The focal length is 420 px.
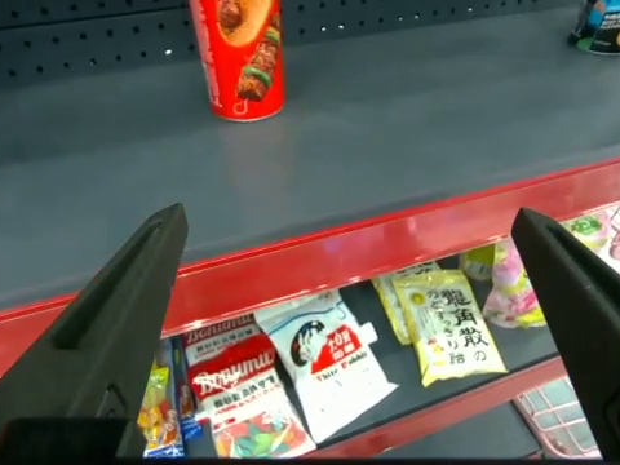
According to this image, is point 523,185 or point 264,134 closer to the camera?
point 523,185

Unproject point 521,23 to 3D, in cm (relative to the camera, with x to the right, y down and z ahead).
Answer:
(27.1, -26.8, 53.3)

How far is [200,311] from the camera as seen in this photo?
256 millimetres

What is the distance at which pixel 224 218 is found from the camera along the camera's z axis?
276mm

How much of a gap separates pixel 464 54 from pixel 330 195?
289 millimetres

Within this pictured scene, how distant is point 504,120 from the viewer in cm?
34.9

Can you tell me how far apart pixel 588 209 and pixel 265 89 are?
27.4cm

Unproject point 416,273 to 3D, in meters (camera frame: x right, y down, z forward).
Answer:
(0.188, 0.073, 0.736)

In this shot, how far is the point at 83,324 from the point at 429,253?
9.49 inches

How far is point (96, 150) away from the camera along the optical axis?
34.6 cm

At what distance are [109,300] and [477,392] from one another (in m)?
0.651

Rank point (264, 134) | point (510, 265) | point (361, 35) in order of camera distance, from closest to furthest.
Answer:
1. point (264, 134)
2. point (361, 35)
3. point (510, 265)

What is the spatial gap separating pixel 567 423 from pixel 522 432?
0.409 ft

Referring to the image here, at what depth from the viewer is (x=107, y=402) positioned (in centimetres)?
7.7

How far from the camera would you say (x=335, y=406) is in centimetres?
58.7

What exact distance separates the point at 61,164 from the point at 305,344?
1.342ft

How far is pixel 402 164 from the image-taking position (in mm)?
309

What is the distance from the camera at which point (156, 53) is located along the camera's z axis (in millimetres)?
456

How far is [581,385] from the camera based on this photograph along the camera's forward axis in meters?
0.091

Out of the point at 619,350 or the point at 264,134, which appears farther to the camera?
the point at 264,134

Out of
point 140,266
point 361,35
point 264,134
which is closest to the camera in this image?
point 140,266

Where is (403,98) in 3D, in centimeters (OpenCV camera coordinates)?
(8.6, -12.3, 38.7)

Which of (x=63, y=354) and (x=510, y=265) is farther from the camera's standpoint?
(x=510, y=265)
